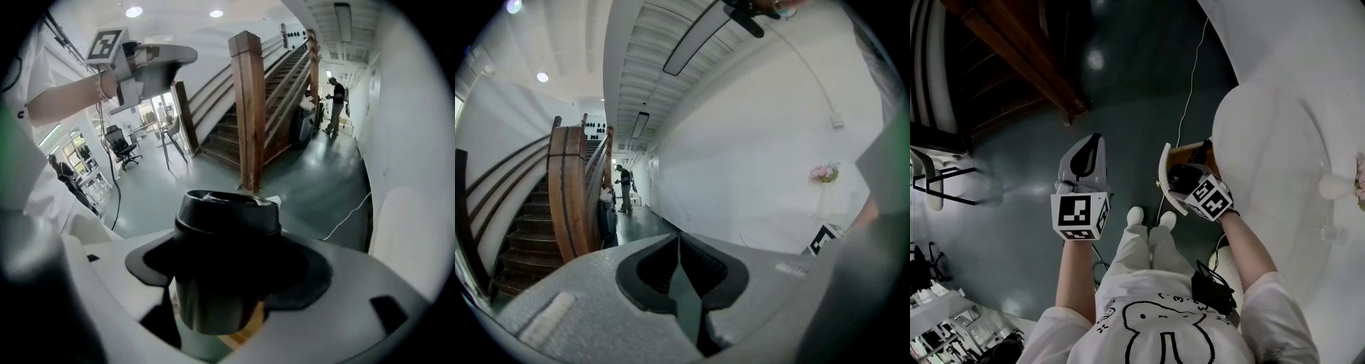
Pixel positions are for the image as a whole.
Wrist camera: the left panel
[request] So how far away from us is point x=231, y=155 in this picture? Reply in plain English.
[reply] It's 1.57 m away.
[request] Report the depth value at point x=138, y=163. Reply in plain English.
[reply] Roughly 2.33 m.
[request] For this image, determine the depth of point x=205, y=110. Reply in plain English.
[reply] It's roughly 1.83 m from the lens.
